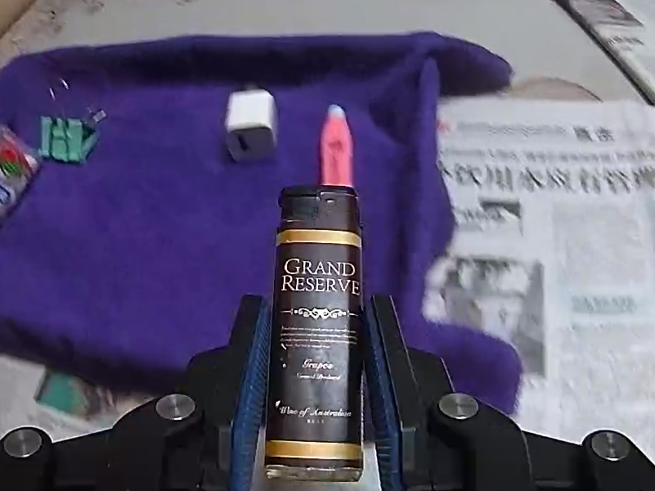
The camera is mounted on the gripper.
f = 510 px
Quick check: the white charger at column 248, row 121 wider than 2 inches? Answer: no
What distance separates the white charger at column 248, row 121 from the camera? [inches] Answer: 10.6 inches
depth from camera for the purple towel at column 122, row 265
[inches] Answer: 9.8 inches
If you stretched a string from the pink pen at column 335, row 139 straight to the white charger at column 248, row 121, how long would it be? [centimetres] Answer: 4.8 centimetres
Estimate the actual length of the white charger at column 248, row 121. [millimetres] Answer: 40 millimetres
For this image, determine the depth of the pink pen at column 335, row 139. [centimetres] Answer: 27.1 centimetres
